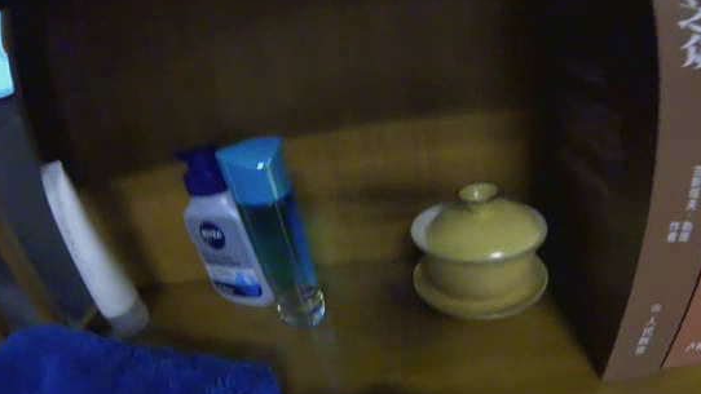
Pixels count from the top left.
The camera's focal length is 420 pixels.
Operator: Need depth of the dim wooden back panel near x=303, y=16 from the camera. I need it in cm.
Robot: Depth: 26.3cm.
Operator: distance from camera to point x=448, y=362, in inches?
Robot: Around 8.3in.
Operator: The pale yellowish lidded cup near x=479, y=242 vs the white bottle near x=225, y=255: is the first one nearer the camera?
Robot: yes
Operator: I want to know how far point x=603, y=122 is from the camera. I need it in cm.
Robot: 17.5cm, roughly.
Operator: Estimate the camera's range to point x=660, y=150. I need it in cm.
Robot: 12.4cm or so.
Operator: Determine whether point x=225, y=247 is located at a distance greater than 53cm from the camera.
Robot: no
